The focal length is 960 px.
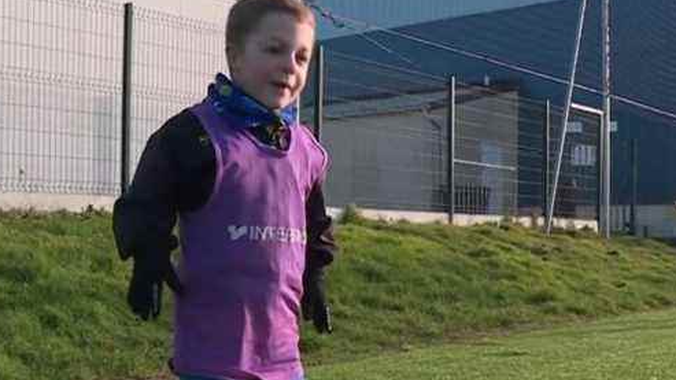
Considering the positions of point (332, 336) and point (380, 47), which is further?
point (380, 47)

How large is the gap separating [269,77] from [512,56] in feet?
96.9

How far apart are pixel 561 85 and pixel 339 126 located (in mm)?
14480

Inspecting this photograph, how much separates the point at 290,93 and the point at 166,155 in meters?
0.40

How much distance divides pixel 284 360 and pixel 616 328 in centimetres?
722

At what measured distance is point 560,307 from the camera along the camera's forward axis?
10.9 m

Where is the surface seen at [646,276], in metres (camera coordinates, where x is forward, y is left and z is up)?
(14.54, -4.61, -1.29)

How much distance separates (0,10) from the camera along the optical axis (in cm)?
963

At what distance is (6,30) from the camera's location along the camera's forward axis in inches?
380

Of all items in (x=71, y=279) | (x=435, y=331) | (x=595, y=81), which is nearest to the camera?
(x=71, y=279)

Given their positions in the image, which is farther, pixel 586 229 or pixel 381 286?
pixel 586 229

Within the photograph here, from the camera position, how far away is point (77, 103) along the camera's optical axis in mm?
10225

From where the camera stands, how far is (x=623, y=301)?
12.2 meters

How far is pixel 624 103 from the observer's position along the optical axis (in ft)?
88.9

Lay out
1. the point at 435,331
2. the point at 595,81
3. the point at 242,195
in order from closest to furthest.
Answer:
the point at 242,195 → the point at 435,331 → the point at 595,81

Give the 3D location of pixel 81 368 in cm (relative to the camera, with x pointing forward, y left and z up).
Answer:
(638, 172, -119)

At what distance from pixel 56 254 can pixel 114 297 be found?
82 centimetres

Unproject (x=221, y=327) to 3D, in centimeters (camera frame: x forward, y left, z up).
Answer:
(252, 31, -36)

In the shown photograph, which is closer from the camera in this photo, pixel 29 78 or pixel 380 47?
pixel 29 78

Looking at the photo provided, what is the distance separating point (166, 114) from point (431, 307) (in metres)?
3.76

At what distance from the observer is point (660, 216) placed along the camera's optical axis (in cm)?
2663

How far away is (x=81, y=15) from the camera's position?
33.9ft

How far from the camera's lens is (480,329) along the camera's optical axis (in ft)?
31.4
